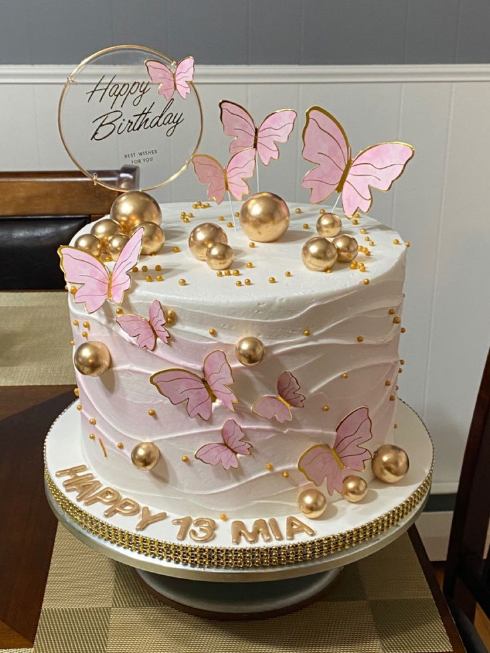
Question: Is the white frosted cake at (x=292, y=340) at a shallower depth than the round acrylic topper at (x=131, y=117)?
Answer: Yes.

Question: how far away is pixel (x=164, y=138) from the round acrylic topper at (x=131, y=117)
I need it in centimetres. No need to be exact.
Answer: 3 cm.

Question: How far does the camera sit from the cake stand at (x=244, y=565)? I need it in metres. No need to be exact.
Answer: 0.78 m.

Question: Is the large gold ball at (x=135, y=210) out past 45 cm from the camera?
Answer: Yes.

